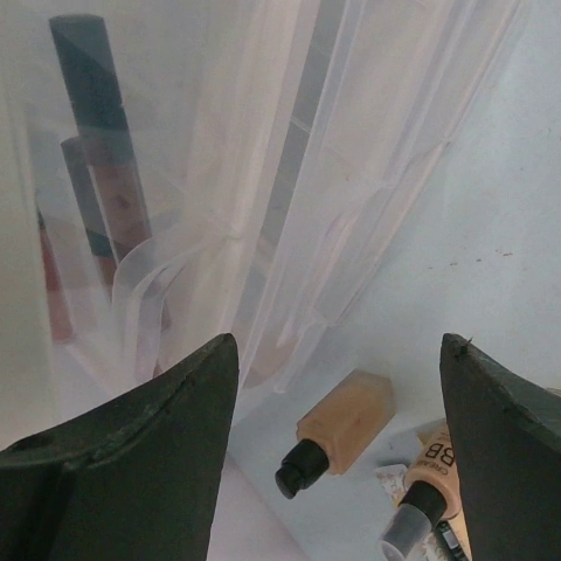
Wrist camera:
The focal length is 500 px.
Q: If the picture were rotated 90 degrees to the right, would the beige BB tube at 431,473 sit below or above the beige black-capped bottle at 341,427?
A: Below
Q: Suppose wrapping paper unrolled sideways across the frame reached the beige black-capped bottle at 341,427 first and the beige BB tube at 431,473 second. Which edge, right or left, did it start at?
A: Left
